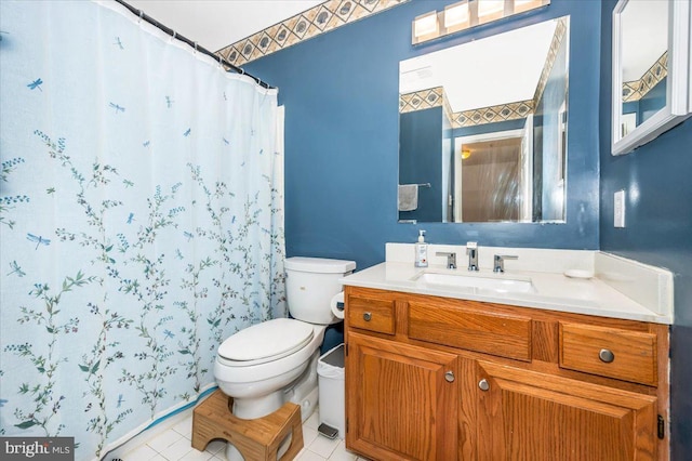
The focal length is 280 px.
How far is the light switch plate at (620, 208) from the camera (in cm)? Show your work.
Endpoints: (619, 190), (619, 228)
Real span ≈ 12.7 cm
Span in pixels = 228 − 190 = 38 px
Distance = focal length × real span / span in pixels = 280 × 12.7 / 38 = 93.6 cm
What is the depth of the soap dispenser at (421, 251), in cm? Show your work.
Endpoints: (421, 229), (421, 267)
Real span ≈ 18.9 cm
Span in pixels = 267 − 229 = 38 px
Distance = focal length × real span / span in pixels = 280 × 18.9 / 38 = 139.3 cm
